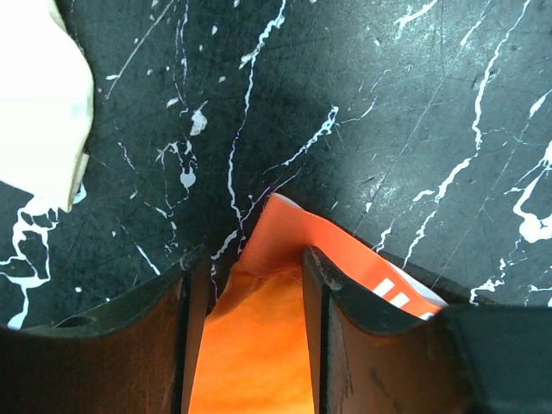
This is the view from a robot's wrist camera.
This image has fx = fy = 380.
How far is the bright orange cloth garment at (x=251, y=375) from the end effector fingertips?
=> 7.0 centimeters in a straight line.
